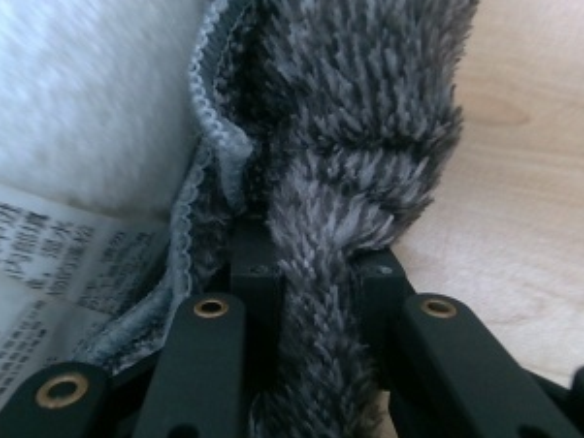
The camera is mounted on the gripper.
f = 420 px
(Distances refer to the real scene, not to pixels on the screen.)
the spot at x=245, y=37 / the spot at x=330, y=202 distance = 1.4 inches
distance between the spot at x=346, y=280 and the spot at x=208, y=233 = 1.3 inches
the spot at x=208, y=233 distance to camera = 3.7 inches
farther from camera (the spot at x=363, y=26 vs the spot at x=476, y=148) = the spot at x=476, y=148
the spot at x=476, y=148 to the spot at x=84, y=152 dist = 4.8 inches
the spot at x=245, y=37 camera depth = 3.3 inches
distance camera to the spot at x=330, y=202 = 3.2 inches
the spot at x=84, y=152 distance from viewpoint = 3.4 inches
